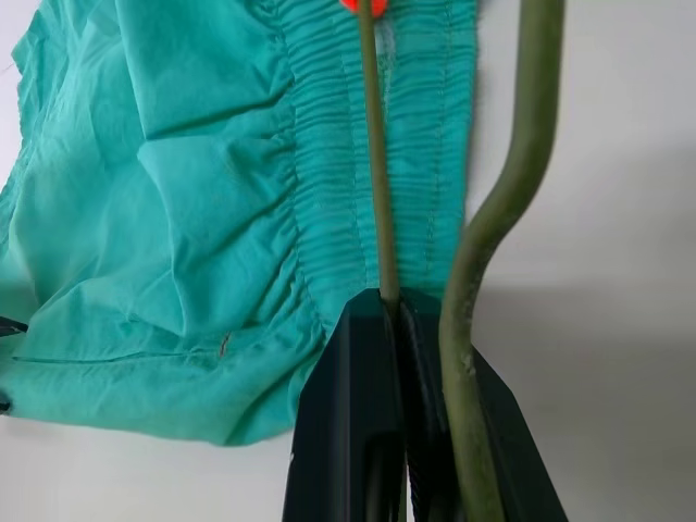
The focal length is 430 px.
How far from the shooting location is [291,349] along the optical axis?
10.9 centimetres

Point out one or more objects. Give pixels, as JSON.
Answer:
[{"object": "wire hanger", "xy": [374, 174]}]

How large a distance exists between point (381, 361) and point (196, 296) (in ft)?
0.245

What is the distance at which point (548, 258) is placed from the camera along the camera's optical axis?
0.097 metres

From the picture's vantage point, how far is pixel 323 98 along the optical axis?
114 millimetres

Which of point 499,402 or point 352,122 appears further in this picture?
point 352,122

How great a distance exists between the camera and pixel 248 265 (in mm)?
117

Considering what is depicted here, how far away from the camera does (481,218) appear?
0.057 m

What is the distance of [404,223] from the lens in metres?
0.101

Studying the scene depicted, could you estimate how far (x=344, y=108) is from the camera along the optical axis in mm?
113

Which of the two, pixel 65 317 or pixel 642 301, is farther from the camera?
pixel 65 317

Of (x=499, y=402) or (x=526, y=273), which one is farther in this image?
(x=526, y=273)

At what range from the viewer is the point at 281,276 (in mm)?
114

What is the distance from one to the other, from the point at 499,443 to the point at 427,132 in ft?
0.235

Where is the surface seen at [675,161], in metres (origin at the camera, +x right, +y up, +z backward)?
(0.070, 0.021, -0.089)

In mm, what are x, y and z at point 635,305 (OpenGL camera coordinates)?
(62, -9, -89)

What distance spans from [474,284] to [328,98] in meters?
0.075

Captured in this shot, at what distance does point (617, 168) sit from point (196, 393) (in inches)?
4.76
